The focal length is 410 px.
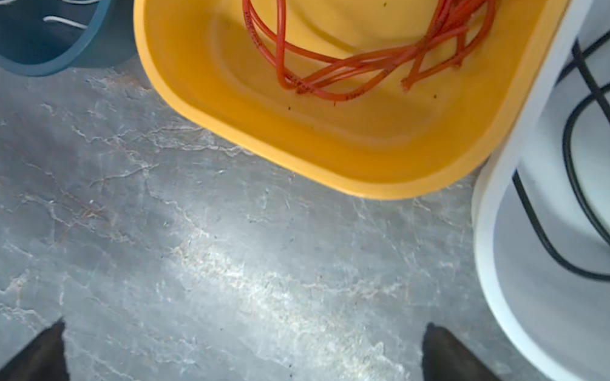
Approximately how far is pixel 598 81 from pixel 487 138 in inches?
3.50

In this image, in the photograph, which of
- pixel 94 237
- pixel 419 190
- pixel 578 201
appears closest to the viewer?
pixel 419 190

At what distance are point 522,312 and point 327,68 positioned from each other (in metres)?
0.12

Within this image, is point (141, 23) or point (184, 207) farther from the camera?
point (184, 207)

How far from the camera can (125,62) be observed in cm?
24.5

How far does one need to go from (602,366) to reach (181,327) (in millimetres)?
205

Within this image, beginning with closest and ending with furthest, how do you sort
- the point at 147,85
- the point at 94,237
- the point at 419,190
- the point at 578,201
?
the point at 419,190, the point at 578,201, the point at 147,85, the point at 94,237

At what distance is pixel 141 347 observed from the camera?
0.27 metres

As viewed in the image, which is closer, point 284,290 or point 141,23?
point 141,23

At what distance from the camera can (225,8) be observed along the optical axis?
222mm

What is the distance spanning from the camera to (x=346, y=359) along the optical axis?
249 millimetres

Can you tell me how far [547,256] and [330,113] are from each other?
118 mm

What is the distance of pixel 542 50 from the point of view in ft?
0.49

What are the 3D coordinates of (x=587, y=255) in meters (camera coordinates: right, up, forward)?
(0.127, -0.025, 0.217)

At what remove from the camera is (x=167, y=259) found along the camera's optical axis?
26.0 cm

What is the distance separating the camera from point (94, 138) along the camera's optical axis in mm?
257

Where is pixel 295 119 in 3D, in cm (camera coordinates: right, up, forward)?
(-0.6, 3.8, 22.5)

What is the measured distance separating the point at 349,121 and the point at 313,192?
0.04 metres

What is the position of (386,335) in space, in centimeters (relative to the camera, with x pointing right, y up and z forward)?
(4.1, -7.0, 24.3)

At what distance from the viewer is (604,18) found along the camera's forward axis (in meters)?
0.20

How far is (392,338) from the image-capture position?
243 mm

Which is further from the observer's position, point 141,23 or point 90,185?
point 90,185

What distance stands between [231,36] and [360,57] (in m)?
0.07
